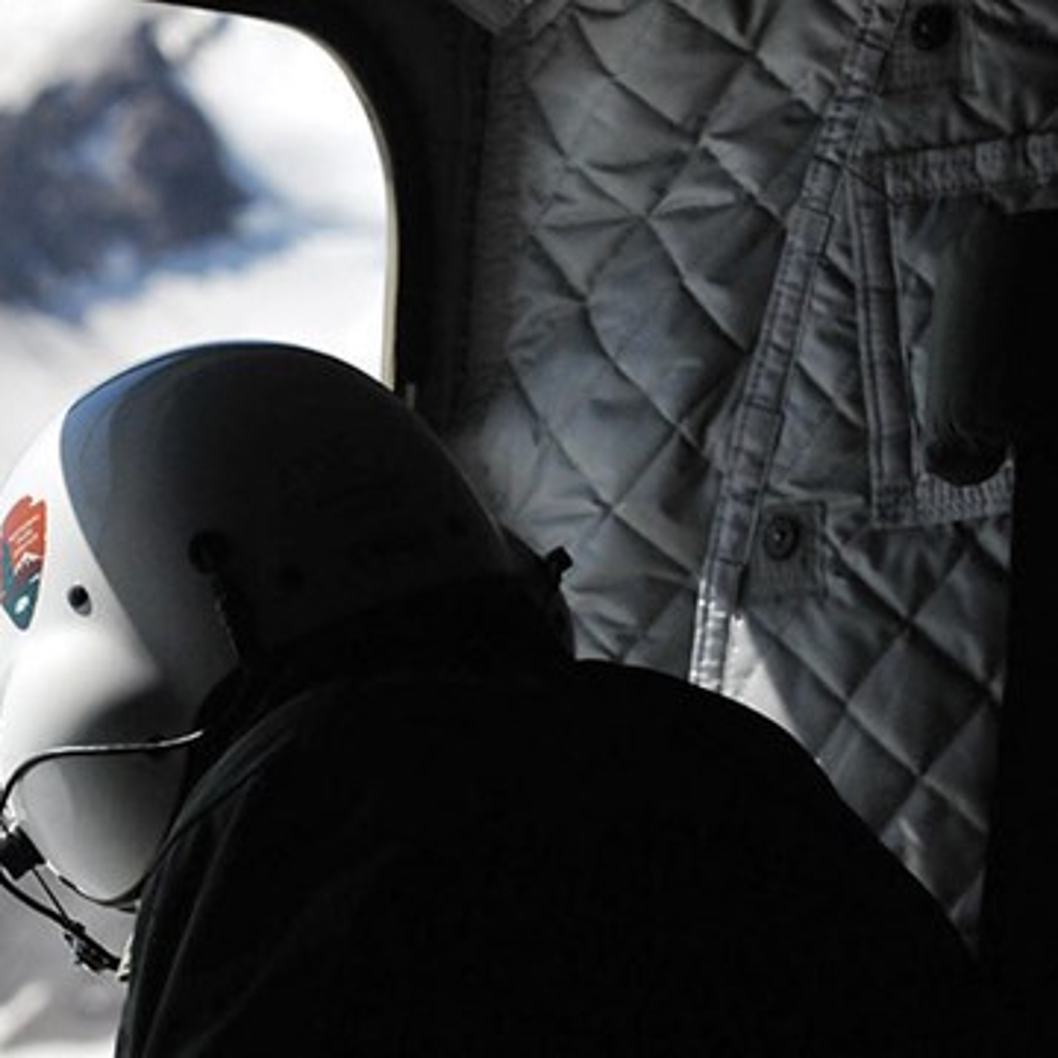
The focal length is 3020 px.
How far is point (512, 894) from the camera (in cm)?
104.8
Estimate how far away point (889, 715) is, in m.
1.580
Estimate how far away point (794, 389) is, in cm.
162.8
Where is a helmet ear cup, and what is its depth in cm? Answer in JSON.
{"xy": [89, 786], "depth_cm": 134.8}
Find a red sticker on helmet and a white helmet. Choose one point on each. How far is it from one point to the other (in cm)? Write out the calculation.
Red sticker on helmet: pixel (22, 559), depth ≈ 140.3 cm
White helmet: pixel (183, 580), depth ≈ 131.3 cm
Offset in the image plane ≈ 7.4 cm
Depth offset = 140.3 − 131.3 = 9.0 cm
Total distance = √(offset in the image plane² + depth offset²) = √(7.4² + 9.0²) = 11.7 cm
